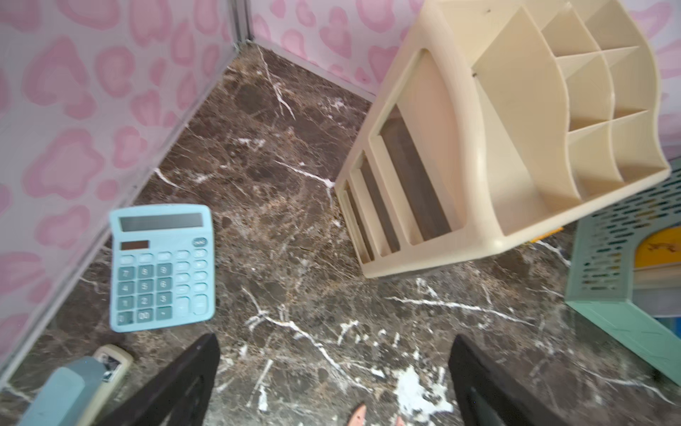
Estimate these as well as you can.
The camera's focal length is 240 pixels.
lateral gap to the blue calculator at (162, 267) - 221 millimetres left
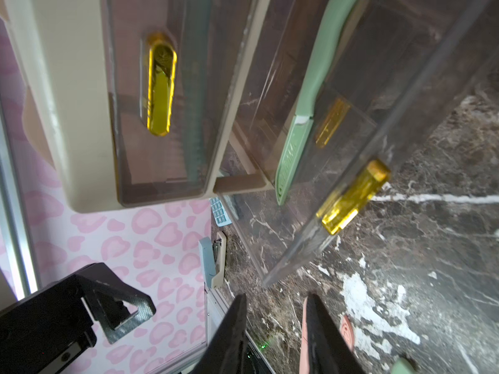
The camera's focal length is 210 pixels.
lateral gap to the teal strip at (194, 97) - 51 millimetres left
